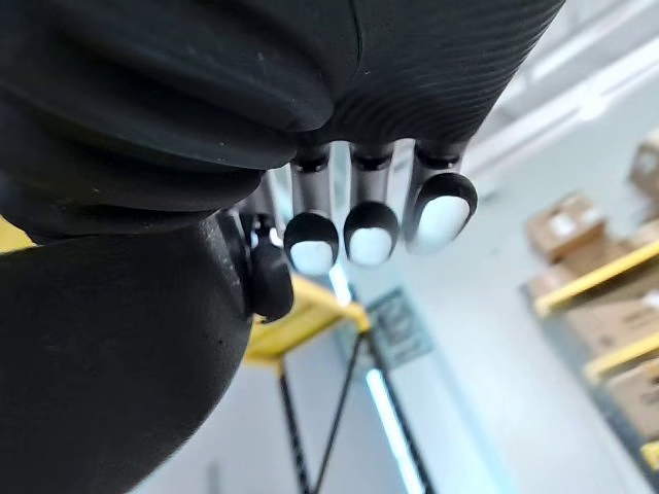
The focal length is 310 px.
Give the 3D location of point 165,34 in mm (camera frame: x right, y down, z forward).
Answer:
(-21, -31, 42)

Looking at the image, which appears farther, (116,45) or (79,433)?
(79,433)

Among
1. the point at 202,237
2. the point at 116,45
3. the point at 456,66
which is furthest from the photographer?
the point at 202,237

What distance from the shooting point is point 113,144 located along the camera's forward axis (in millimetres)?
52

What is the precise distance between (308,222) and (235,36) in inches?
2.87

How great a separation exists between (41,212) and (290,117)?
0.174ft

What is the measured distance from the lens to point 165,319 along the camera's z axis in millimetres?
77

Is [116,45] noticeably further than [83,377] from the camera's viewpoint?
No

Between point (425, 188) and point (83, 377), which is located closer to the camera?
point (83, 377)

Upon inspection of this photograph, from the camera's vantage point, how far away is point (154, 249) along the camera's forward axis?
0.076 metres

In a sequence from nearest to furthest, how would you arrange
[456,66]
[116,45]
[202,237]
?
[116,45], [456,66], [202,237]

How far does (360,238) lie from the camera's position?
120 millimetres

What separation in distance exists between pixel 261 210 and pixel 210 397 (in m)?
0.069

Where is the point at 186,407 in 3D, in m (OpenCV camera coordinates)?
(-0.039, 0.043, 0.090)

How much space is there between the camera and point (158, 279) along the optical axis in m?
0.075

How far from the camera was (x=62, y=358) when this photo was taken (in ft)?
0.228

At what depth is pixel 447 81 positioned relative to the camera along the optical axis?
6.9 centimetres

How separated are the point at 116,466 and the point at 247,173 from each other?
80 millimetres

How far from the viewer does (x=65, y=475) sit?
6.7 centimetres

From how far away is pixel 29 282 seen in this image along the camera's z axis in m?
0.064

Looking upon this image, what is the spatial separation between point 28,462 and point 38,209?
53mm

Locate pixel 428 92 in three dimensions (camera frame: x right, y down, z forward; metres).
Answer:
(0.025, -0.039, 0.073)
